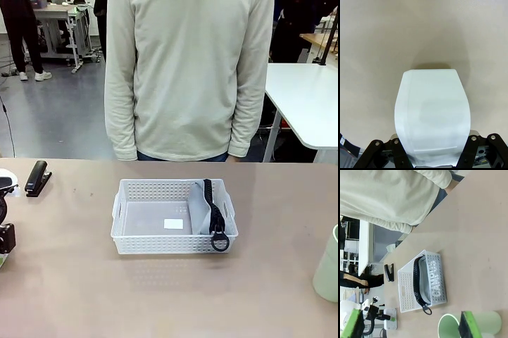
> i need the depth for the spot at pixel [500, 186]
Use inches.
18.6 inches.
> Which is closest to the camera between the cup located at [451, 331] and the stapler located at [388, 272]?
The cup.
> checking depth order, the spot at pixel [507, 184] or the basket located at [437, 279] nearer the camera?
The spot at pixel [507, 184].
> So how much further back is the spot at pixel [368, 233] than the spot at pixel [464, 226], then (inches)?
56.8 inches.
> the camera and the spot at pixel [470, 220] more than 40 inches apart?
No.
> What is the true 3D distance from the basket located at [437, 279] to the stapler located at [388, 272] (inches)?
23.3 inches.
